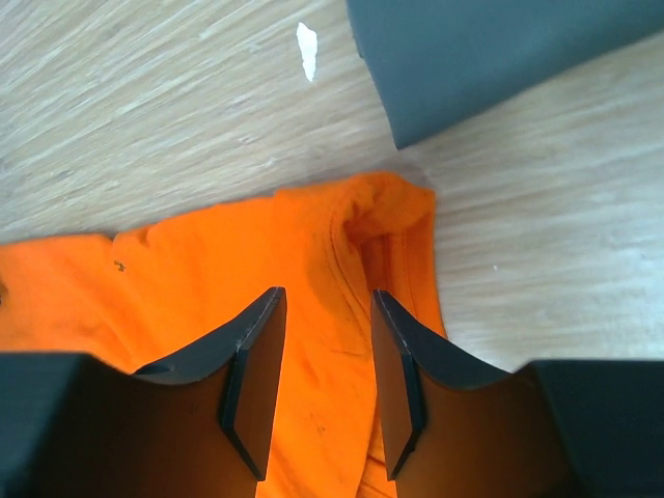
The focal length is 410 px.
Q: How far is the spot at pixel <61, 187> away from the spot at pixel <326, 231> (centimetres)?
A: Approx. 25.4 cm.
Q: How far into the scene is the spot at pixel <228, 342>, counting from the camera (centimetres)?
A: Approx. 9.0 cm.
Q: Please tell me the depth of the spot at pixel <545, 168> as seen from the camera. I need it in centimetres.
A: Approx. 16.8 cm.
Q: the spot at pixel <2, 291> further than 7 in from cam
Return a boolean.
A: True
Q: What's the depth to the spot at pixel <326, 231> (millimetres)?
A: Approx. 180 mm.
